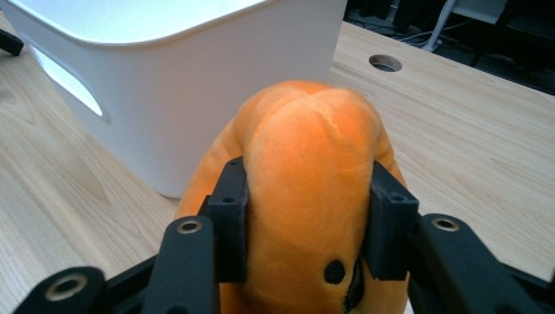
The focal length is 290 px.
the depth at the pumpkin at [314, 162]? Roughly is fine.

76 mm

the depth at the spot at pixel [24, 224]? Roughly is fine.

224 mm

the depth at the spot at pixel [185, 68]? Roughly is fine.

153 mm

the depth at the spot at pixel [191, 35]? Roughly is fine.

144 mm

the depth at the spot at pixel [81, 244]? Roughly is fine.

216 mm

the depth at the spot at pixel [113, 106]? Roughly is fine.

163 mm

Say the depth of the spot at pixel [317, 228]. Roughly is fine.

75 mm

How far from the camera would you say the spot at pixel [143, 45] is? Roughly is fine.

131 mm

